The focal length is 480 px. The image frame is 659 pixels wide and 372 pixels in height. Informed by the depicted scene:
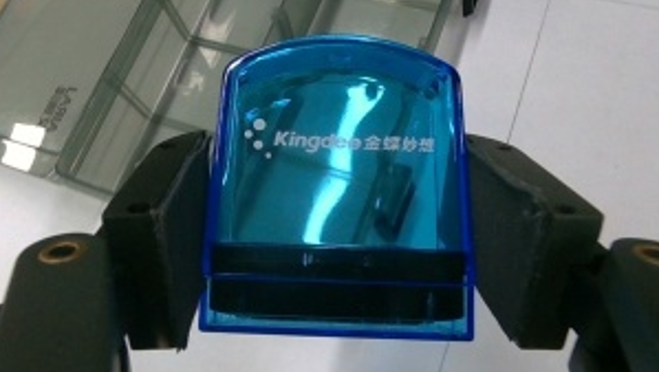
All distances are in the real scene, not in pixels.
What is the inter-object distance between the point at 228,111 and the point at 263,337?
0.13 meters

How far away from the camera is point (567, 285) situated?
3.22 inches

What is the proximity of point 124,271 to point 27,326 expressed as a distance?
20 millimetres

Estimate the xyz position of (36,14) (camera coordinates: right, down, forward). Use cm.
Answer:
(-17.7, -10.4, 28.3)

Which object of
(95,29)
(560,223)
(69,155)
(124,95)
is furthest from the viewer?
(95,29)

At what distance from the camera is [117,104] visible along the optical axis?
0.24 metres

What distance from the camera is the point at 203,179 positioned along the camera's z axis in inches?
3.76

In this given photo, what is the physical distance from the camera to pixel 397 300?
0.09m

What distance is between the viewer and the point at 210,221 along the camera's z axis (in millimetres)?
94

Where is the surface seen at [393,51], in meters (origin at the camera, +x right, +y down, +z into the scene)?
(0.013, -0.028, 0.102)

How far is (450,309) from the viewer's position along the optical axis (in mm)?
91

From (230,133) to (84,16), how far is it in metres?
0.23

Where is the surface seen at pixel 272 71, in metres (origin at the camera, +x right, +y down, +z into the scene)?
(-0.012, -0.024, 0.102)

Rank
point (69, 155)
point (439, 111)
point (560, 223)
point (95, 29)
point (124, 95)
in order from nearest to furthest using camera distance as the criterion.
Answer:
point (560, 223) → point (439, 111) → point (69, 155) → point (124, 95) → point (95, 29)

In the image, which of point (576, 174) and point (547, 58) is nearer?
point (576, 174)

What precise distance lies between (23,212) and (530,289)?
0.820ft

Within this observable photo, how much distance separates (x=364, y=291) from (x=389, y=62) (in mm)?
47

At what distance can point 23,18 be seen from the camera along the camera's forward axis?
0.28m

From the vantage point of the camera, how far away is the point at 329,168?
9.7cm

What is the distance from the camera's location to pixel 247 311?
9.0 cm

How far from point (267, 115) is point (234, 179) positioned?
0.60 inches

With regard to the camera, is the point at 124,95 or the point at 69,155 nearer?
the point at 69,155
